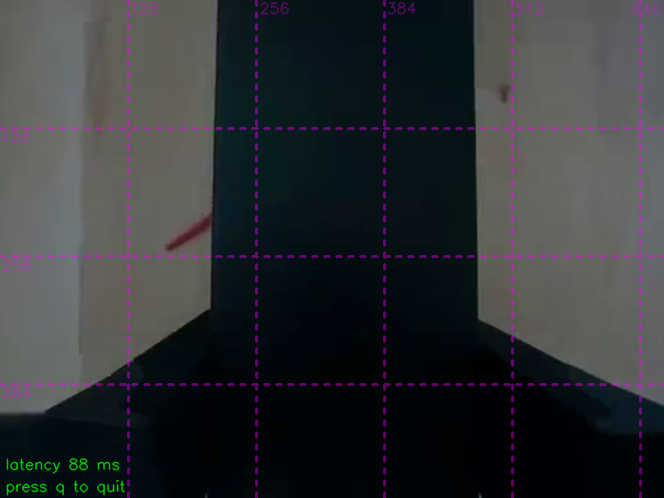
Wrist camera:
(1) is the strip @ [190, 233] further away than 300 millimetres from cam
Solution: No
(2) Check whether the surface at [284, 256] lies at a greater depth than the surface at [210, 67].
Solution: No
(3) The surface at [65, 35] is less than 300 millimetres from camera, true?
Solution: Yes
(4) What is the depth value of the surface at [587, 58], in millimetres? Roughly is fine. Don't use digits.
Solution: One hundred sixty millimetres
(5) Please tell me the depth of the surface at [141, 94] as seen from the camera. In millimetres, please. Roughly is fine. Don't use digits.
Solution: One hundred sixty-six millimetres
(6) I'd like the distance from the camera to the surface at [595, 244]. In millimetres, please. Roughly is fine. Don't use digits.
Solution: One hundred fifty-three millimetres
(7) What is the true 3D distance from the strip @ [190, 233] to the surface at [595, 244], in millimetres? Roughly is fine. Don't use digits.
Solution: One hundred thirty-seven millimetres
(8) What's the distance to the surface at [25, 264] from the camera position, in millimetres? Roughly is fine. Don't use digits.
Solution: One hundred sixty millimetres
